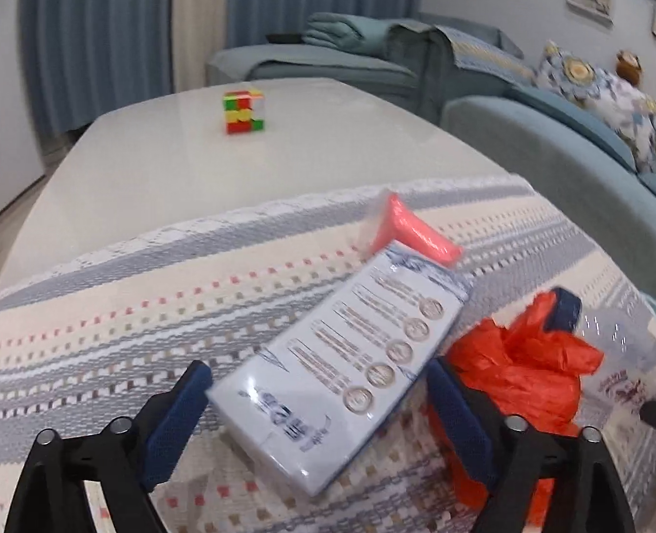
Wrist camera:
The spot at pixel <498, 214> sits 11.3 inches from the camera.
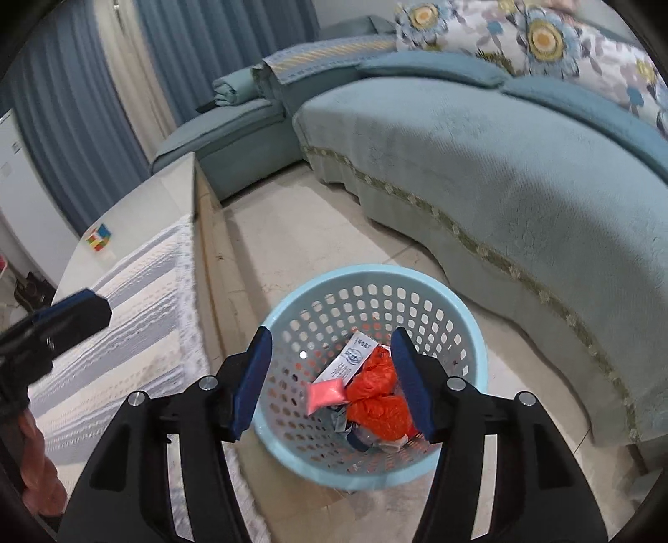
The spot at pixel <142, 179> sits 66.0 inches from the camera.
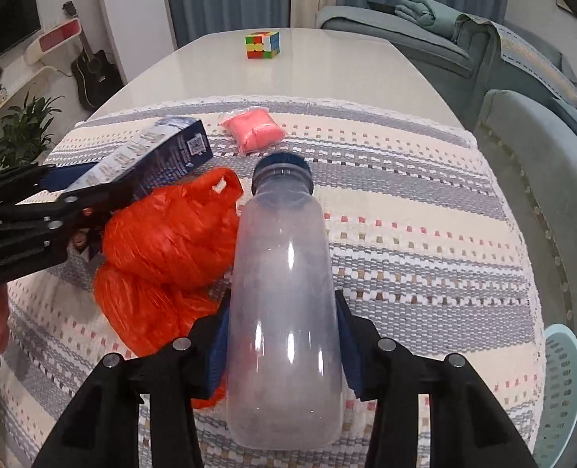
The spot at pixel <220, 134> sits 9.6 inches from the camera.
